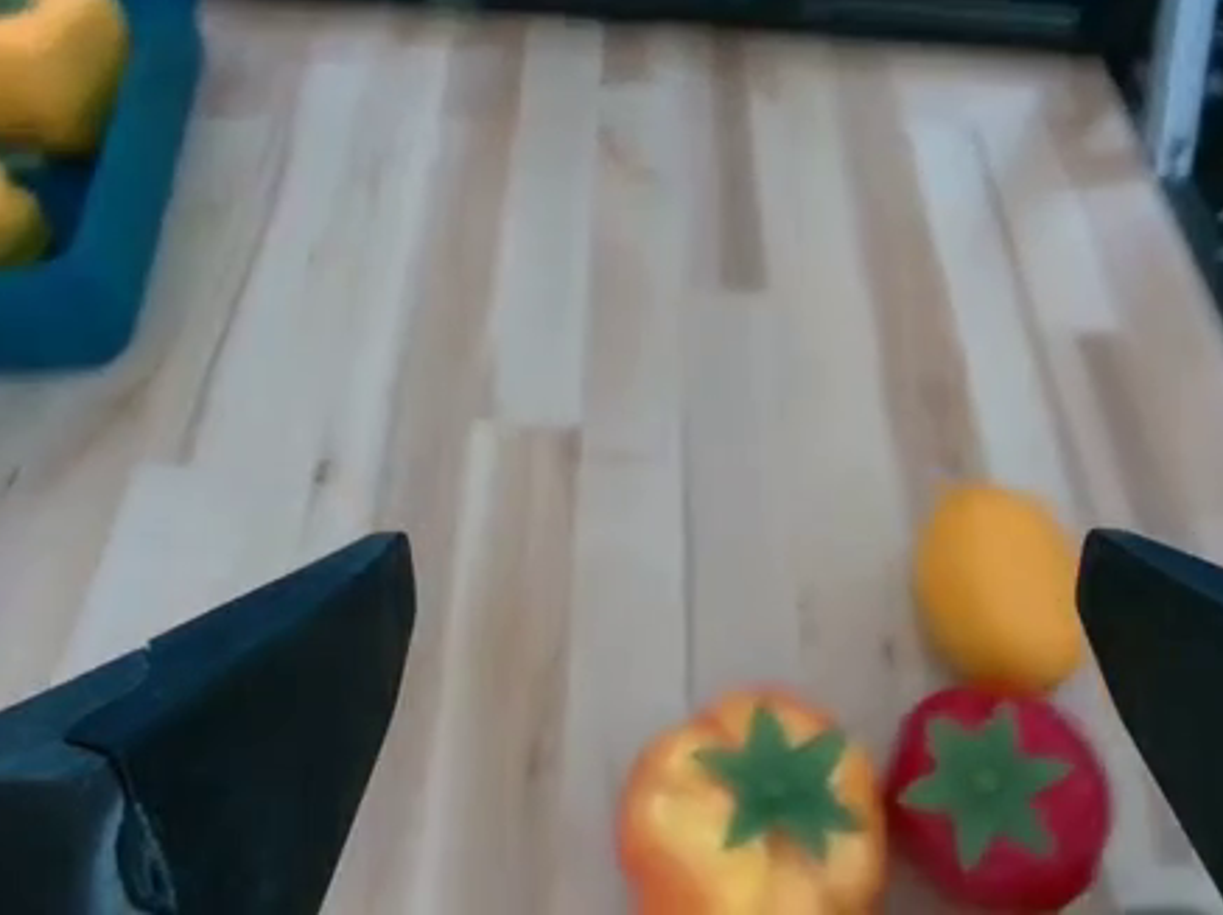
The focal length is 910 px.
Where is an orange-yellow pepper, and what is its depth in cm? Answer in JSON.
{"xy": [751, 818], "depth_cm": 24.4}
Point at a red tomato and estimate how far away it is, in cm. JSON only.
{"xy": [994, 779], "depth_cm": 25.9}
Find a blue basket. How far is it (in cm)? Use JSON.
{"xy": [29, 317], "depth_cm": 34.5}
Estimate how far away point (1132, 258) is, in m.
0.477
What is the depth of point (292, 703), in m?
0.080
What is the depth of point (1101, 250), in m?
0.478
